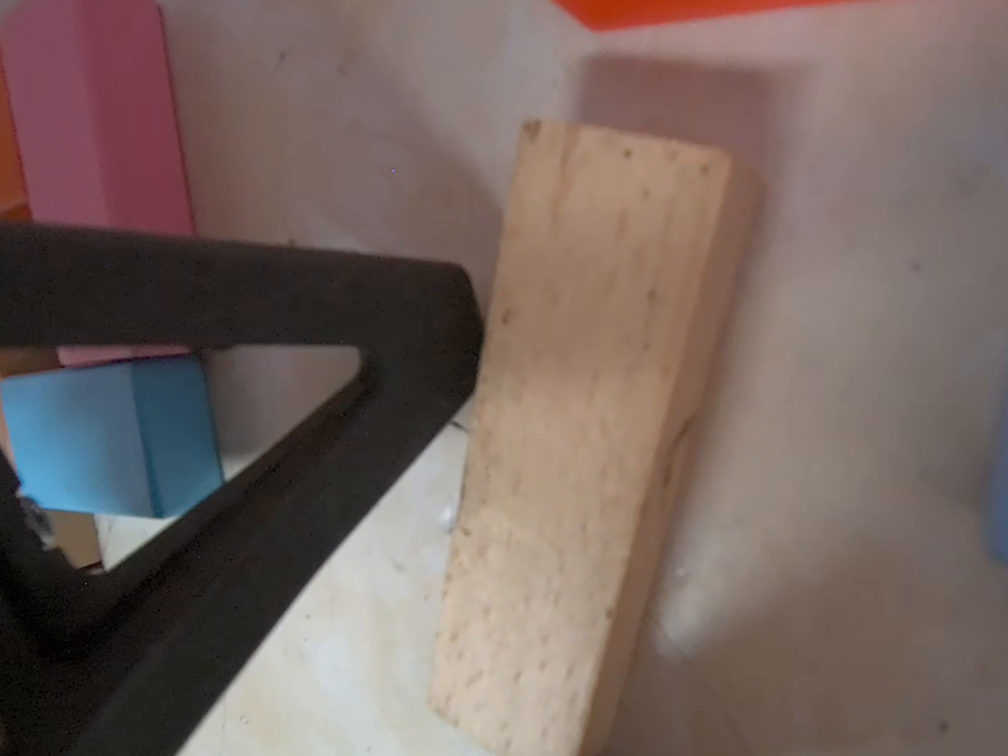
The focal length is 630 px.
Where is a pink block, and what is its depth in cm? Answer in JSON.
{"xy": [86, 67], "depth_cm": 10.7}
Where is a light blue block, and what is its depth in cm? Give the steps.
Location: (110, 431)
Endpoints: (102, 366), (122, 514)
Size in pixels = sqrt((122 - 102)^2 + (514 - 366)^2) = 149 px
True size: about 2.7 cm
Depth = focal length * true size / size in pixels = 630 * 2.7 / 149 = 11.4 cm
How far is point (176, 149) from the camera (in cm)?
11.9
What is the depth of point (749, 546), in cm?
8.0
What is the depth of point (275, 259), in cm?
7.0
